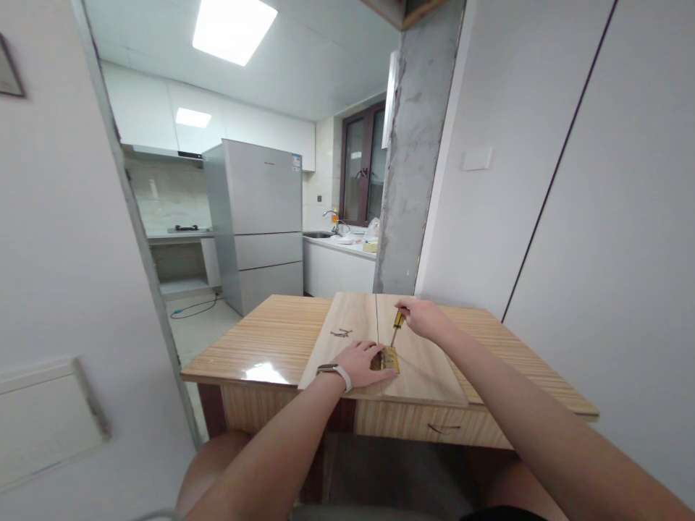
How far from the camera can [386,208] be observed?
3.594 ft

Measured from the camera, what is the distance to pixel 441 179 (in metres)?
0.89

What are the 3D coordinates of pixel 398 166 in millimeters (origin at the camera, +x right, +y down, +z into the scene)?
(226, -553, 989)

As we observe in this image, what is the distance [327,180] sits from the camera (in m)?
2.54

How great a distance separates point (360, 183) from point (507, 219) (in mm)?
1751

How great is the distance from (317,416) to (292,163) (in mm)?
1788

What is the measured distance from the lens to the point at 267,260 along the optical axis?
6.020ft

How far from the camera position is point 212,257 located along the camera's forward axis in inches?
85.27

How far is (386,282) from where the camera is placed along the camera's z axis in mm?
1225

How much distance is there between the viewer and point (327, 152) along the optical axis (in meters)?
2.39

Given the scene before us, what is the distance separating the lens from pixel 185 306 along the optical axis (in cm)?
222.0

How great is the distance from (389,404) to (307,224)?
9.407 ft

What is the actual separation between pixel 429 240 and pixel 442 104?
26.08 inches

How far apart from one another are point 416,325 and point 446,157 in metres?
0.85

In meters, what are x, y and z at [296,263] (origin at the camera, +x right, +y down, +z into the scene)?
(-0.453, 0.030, 2.029)

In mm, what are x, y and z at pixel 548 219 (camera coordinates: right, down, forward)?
(642, -174, 700)

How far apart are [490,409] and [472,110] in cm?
105.4

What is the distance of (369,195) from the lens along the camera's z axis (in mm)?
2209
